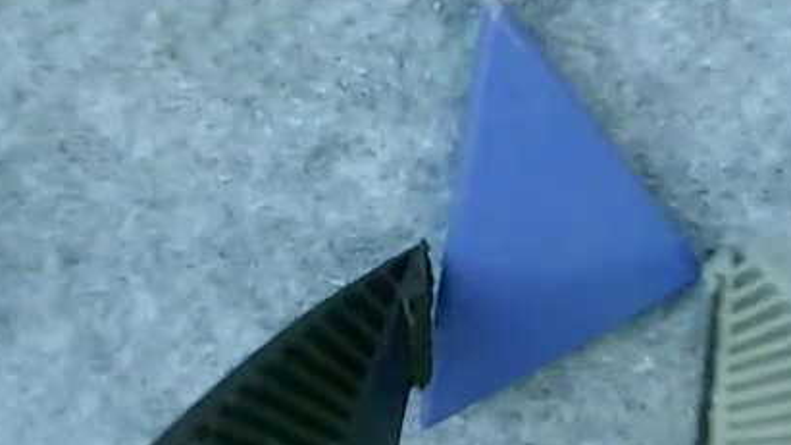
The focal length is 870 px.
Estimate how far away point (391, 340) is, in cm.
10.9
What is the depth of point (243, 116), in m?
0.114
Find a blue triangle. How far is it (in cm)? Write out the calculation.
Position in the image: (562, 249)
Opposite edges: (452, 214), (693, 254)
Apparent span = √((693 − 452)² + (254 − 214)²) = 244 px
True span ≈ 3.3 cm
Distance from the camera = focal length × true span / apparent span = 870 × 3.3 / 244 = 11.8 cm
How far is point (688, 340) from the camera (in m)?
0.131
